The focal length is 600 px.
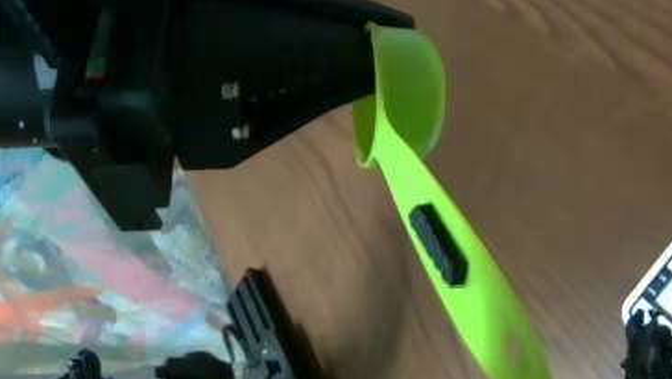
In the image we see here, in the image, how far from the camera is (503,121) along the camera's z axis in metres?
0.50

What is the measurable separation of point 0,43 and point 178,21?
54 millimetres

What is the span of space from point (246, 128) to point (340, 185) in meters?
0.45

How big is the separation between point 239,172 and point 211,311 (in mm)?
512

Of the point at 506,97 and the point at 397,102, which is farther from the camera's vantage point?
the point at 506,97

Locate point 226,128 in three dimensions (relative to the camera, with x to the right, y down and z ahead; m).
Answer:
(-0.035, -0.020, 0.195)

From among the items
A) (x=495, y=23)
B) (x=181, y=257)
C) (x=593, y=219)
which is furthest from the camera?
(x=181, y=257)

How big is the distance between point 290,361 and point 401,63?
0.47 m

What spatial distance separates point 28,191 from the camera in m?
0.95

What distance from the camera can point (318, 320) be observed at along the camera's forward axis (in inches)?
24.35

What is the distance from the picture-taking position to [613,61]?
43.4cm

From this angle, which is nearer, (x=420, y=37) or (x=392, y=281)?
(x=420, y=37)

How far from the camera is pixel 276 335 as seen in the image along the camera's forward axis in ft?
2.05

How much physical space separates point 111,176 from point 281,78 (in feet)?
0.19

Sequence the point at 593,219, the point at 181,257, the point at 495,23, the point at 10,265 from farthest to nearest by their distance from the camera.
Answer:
the point at 181,257 → the point at 10,265 → the point at 495,23 → the point at 593,219

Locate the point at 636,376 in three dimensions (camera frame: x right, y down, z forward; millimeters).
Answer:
(43, 27, 85)

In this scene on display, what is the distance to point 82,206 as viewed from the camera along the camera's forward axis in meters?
1.00

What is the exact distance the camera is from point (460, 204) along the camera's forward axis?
1.680ft

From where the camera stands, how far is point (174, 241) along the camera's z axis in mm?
1113

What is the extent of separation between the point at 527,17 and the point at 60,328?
0.99m

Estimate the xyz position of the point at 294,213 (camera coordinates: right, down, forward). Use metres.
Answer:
(-0.048, 0.028, 0.705)

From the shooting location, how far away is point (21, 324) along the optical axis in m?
1.07

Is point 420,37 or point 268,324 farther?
point 268,324
